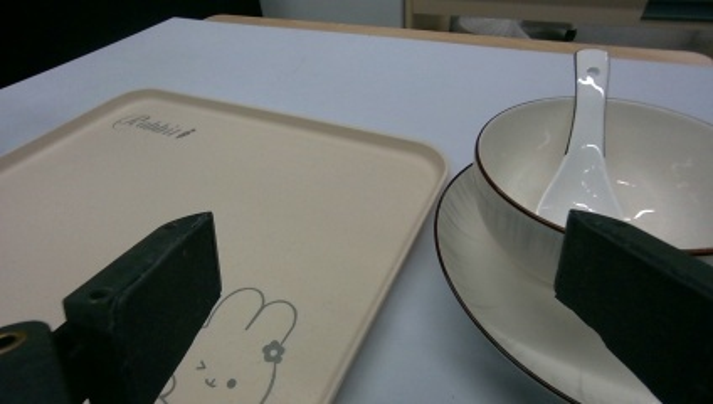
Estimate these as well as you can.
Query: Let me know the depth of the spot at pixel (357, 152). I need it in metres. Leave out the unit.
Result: 0.301
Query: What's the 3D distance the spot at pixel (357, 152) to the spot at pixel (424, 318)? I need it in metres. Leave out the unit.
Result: 0.154
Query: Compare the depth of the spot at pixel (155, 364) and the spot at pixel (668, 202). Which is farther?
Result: spot at pixel (668, 202)
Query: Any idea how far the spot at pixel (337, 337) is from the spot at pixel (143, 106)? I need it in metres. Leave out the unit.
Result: 0.357
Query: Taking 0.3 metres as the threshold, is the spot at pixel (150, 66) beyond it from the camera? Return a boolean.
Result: true
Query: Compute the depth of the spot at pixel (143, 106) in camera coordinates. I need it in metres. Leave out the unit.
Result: 0.401
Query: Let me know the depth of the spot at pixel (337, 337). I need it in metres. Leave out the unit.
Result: 0.184
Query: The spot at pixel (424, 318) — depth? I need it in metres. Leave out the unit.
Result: 0.189
